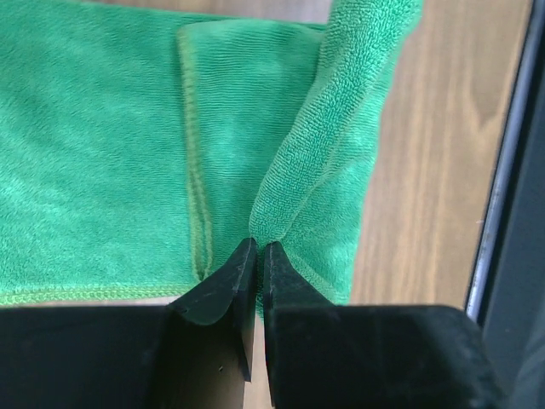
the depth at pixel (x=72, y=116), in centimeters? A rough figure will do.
Depth: 16 cm.

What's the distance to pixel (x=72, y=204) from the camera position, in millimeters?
Somewhere near 167 mm.

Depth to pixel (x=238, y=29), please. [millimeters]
Approximately 153 mm.

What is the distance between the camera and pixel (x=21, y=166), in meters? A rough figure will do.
Depth: 0.16 m.

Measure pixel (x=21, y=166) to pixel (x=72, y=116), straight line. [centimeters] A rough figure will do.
Looks like 4 cm.

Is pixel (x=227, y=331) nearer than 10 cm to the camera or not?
Yes

